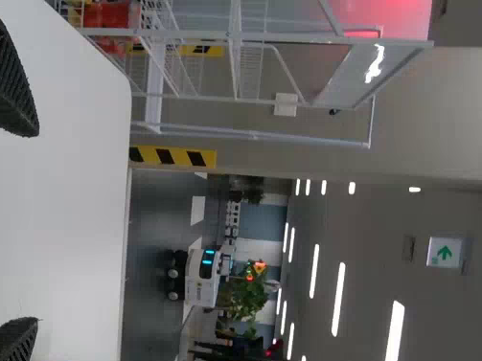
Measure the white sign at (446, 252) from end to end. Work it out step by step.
Physical size ≈ 24.5 cm
Endpoints: (428, 251), (462, 254)
Size in the image = √((462 − 428)² + (254 − 251)²) = 34 px
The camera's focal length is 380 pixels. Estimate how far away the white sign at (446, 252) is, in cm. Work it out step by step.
Distance = focal length × physical size / size in the image = 380 × 24.5 / 34 = 273.8 cm
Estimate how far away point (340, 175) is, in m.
2.299
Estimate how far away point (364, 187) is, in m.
5.525
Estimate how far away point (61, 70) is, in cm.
39.9
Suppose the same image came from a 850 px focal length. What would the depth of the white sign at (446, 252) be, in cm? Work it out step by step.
Distance = focal length × physical size / size in the image = 850 × 24.5 / 34 = 612.5 cm
